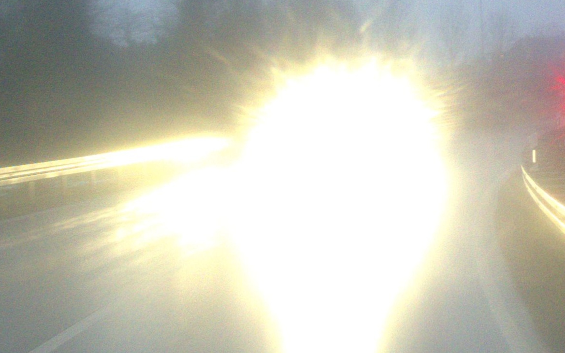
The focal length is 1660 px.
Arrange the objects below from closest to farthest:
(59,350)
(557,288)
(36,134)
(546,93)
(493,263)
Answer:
(59,350), (557,288), (493,263), (546,93), (36,134)

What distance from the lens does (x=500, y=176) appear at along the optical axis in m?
24.2

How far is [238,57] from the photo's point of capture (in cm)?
5386

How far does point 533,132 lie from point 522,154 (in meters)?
0.36

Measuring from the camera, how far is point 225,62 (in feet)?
175

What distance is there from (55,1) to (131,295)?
25438 millimetres

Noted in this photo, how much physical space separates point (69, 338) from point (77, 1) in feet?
89.8

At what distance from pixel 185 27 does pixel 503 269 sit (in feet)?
119

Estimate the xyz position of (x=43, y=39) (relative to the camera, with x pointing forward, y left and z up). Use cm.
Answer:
(3792, 543, 311)

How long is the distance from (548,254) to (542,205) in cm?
362

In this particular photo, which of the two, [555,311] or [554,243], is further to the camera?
[554,243]

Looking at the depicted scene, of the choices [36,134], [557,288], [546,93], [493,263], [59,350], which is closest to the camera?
[59,350]

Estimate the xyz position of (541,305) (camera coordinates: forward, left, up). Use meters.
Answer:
(14.37, -2.25, -1.12)

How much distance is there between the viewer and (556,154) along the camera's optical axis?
24.0 m

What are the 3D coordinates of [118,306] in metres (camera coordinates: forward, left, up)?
(13.69, 1.35, -1.07)

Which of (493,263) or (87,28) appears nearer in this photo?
(493,263)

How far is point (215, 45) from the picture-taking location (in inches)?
2096

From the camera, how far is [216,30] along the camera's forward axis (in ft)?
175

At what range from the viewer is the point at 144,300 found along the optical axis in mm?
14328

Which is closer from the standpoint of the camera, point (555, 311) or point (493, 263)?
point (555, 311)

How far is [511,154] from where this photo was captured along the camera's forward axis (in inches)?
948

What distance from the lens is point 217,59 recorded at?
5333cm

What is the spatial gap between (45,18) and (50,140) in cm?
2870
